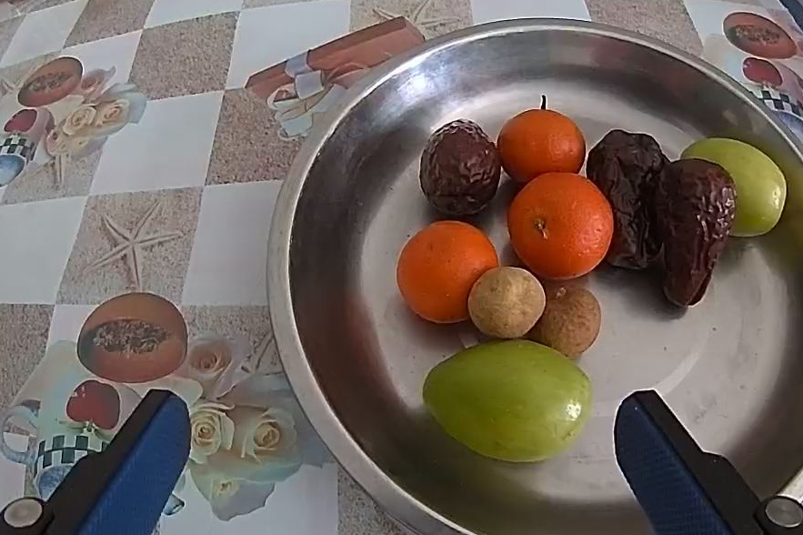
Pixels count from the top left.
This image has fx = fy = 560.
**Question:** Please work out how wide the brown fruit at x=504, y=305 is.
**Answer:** 0.023 m.

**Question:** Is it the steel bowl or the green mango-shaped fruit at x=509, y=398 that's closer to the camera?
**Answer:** The green mango-shaped fruit.

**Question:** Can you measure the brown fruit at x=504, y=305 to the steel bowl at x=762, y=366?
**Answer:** 0.119 m.

